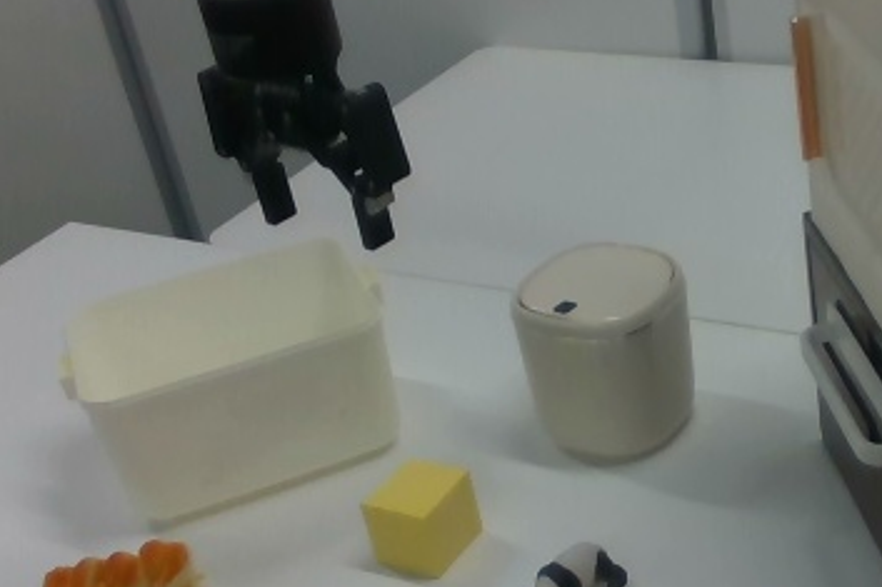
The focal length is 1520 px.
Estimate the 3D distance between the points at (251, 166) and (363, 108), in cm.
12.4
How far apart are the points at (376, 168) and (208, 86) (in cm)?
14.0
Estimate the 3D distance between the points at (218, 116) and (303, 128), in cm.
8.8
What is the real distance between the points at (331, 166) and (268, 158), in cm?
8.6
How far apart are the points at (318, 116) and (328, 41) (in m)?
0.04
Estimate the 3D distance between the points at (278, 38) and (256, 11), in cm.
1.9
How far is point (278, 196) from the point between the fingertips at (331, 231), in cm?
4.7
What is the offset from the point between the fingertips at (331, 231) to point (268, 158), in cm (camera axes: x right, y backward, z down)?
-4.1, -0.4, -4.7
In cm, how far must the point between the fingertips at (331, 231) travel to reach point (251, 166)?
6.4
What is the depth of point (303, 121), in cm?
90.5
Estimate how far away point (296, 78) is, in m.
0.89
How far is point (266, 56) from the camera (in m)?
0.87
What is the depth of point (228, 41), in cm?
87.2
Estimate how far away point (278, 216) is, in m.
0.99
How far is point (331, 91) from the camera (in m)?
0.90
